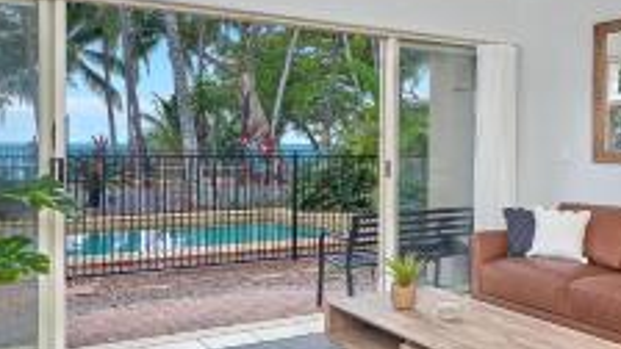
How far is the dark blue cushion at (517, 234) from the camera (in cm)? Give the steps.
Endpoints: (518, 206), (523, 257)
Actual size ≈ 35.1 cm
Apparent size = √((523 − 518)² + (257 − 206)²) = 51 px
Focal length ≈ 650 px
Depth = focal length × actual size ÷ apparent size = 650 × 35.1 ÷ 51 = 447.4 cm
